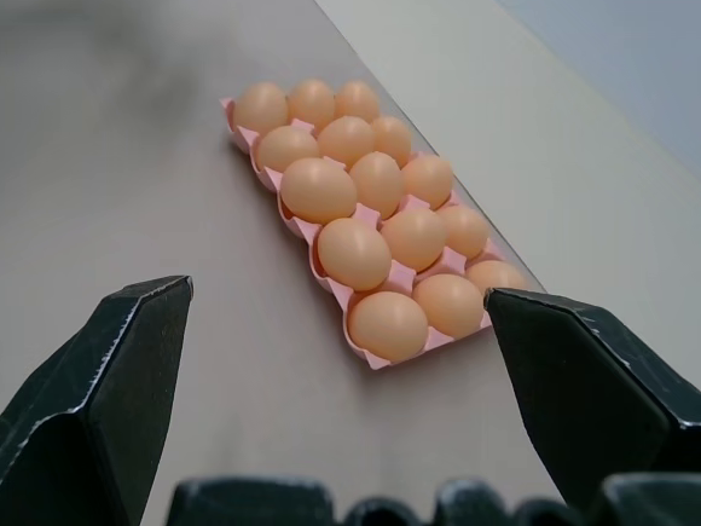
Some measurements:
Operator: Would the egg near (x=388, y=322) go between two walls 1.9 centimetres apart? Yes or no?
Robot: no
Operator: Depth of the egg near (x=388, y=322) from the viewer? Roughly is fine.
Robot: 25 centimetres
